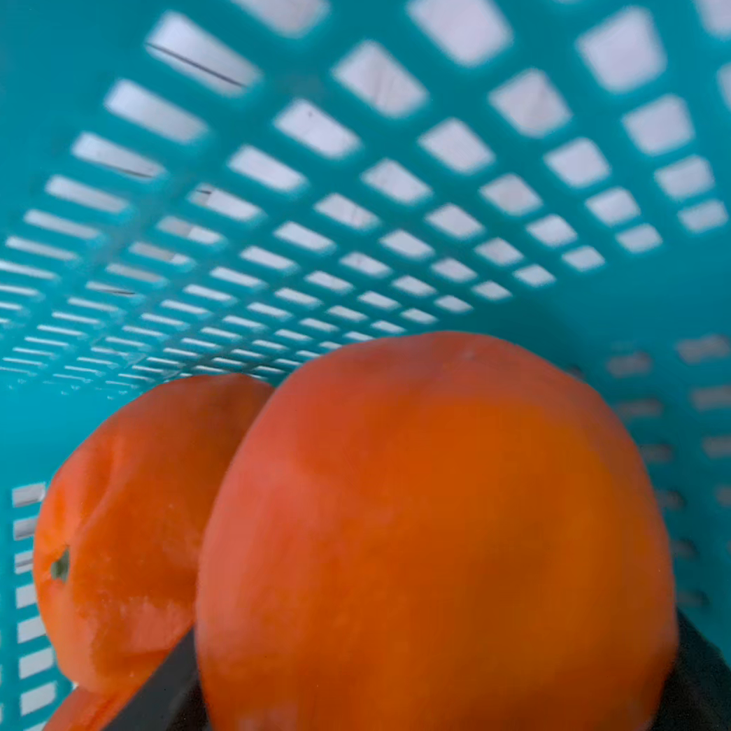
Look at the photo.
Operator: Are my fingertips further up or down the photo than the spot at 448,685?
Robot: Up.
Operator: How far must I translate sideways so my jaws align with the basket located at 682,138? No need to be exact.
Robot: 0.03 m to the right.
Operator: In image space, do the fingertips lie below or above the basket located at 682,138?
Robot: Below.
